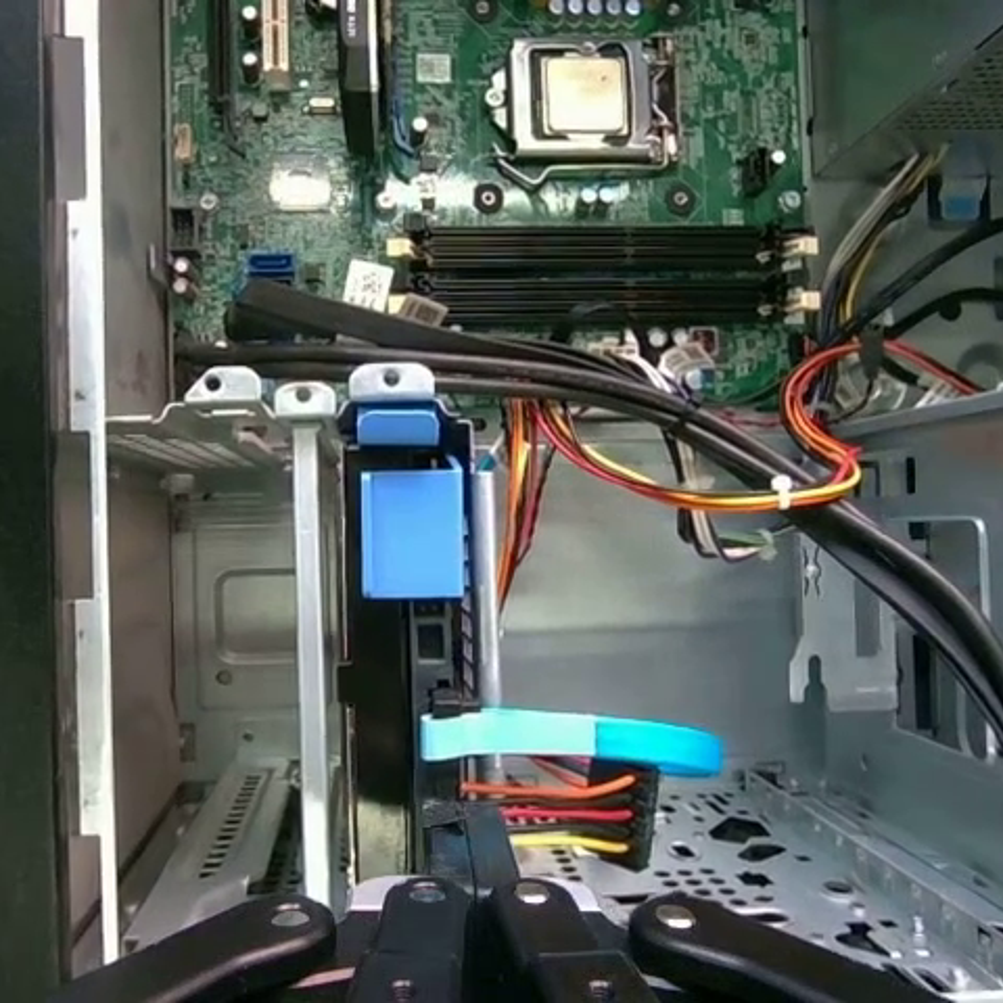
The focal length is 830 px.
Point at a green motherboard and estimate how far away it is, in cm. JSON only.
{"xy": [268, 176], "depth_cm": 31.1}
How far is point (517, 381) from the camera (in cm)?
24.6
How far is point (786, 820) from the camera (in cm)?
28.4
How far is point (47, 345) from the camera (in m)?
0.15
